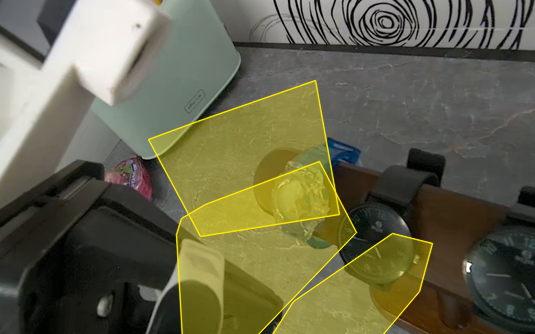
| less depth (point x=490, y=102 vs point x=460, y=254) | point x=460, y=254 |
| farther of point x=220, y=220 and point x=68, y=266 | point x=220, y=220 |
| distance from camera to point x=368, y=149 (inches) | 17 |
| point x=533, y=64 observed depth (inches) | 16 |
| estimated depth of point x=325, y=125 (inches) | 18 |
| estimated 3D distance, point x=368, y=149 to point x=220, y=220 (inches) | 8 |
